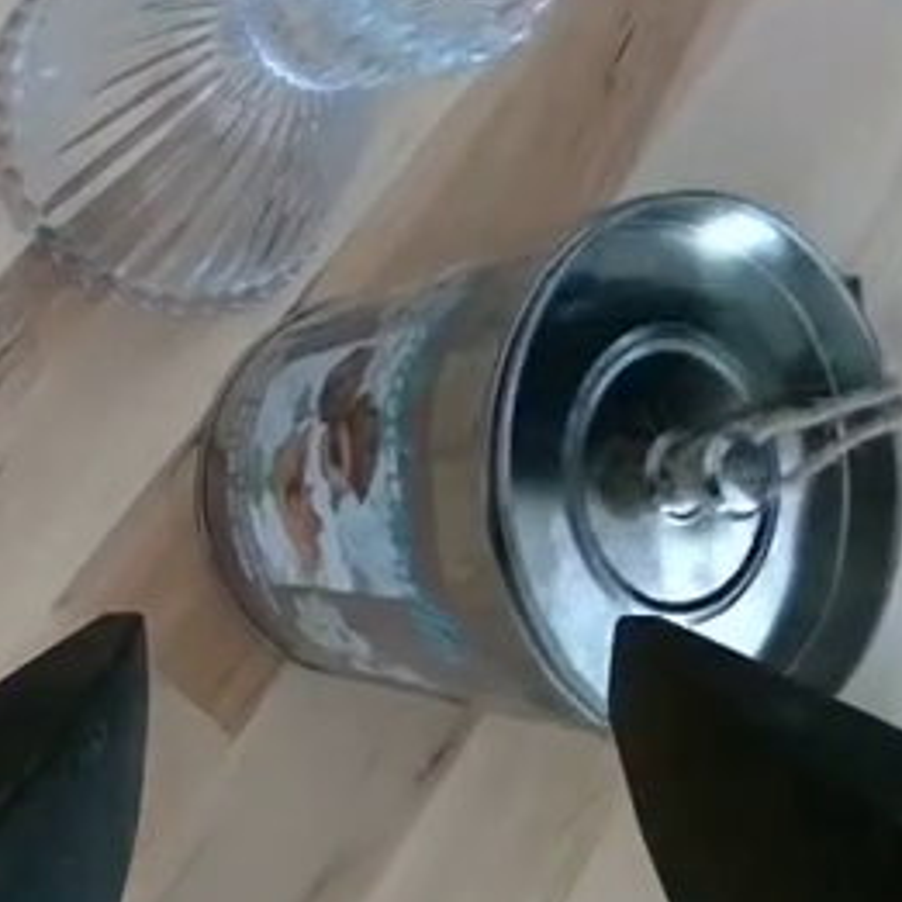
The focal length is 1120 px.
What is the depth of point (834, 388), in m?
0.16
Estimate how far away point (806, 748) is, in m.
0.07
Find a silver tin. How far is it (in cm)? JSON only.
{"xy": [437, 554], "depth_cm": 14.2}
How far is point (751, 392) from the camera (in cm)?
15.5
